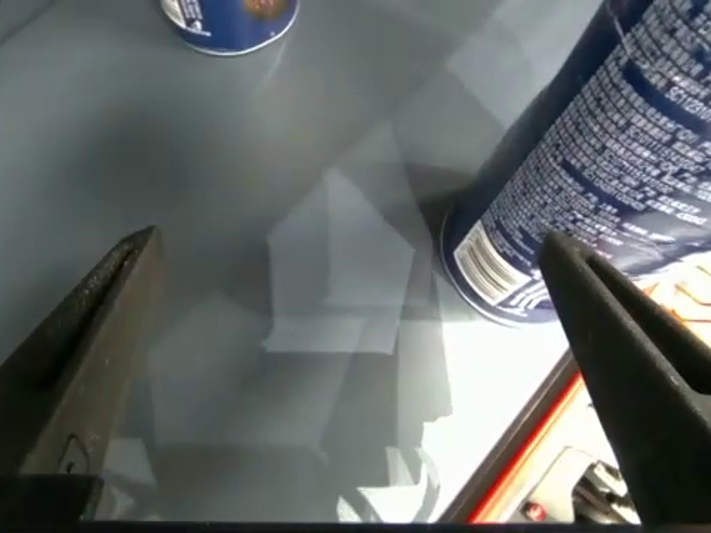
Distance of the spot at pixel (645, 441) from the lens? I need it in millimetres.
Depth: 90 mm.

How much distance separates the camera from the spot at pixel (493, 196)? I need it in millimetres.
The camera is 187 mm from the spot at pixel (493, 196).

The spot at pixel (88, 227) or the spot at pixel (685, 502): which one is nearer the camera?
It's the spot at pixel (685, 502).

Let me know the depth of the spot at pixel (674, 446). I need it in millimetres.
Somewhere near 84 mm.

I'd like to know which is nearer the camera: the spot at pixel (613, 375) or the spot at pixel (256, 474).
The spot at pixel (613, 375) is the nearer one.

Compute the norm of the vector from the spot at pixel (674, 446) to the spot at pixel (645, 441). I need it in millimetres.
Estimated: 7 mm.

